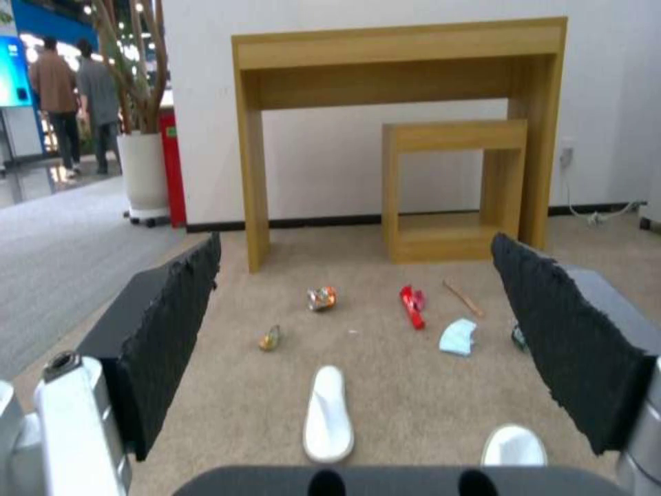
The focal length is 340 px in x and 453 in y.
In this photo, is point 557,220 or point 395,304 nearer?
point 395,304

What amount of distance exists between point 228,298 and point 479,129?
1217 millimetres

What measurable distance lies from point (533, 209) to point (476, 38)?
2.067 feet

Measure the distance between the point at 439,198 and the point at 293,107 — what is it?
1.004 meters

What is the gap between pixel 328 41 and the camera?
4.468ft

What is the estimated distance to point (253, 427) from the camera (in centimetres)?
76.6

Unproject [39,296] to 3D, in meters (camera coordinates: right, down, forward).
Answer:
(-1.280, 0.168, 1.424)

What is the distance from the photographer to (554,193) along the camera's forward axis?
6.849ft

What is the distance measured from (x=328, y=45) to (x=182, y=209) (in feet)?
4.605

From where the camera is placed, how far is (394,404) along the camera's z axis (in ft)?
2.664

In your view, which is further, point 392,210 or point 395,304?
point 392,210

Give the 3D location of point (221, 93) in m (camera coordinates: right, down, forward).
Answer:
(-0.667, -0.693, 1.984)

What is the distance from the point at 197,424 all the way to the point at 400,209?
62.96 inches

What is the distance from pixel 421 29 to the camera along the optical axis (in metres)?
1.356

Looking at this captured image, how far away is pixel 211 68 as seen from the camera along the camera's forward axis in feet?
6.420

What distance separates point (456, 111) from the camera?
2.014 m

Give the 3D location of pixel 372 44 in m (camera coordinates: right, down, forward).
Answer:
(0.170, -0.629, 1.363)

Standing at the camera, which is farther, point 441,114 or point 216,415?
point 441,114

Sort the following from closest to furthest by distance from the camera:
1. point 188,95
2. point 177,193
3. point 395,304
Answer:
point 395,304 → point 188,95 → point 177,193

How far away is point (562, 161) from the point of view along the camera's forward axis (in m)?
2.048

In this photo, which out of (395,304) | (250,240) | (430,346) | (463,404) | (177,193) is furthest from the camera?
(177,193)

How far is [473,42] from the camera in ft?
4.466

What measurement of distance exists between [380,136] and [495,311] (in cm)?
115.8
